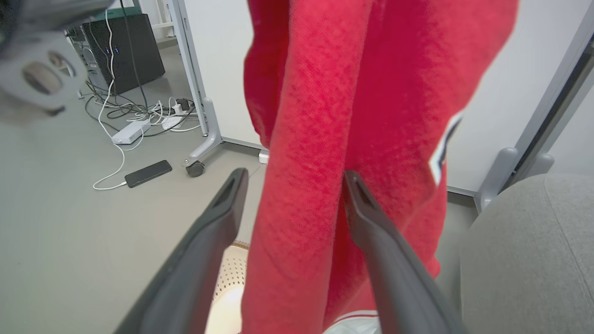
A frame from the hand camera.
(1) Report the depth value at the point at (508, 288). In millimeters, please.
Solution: 292 millimeters.
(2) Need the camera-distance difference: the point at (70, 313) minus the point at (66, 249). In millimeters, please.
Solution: -135 millimeters.
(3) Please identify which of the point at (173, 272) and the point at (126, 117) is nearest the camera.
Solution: The point at (173, 272).
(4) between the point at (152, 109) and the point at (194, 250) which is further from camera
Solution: The point at (152, 109).
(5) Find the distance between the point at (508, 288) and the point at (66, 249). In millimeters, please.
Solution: 1000 millimeters.
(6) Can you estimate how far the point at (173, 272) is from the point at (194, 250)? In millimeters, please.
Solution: 8 millimeters.
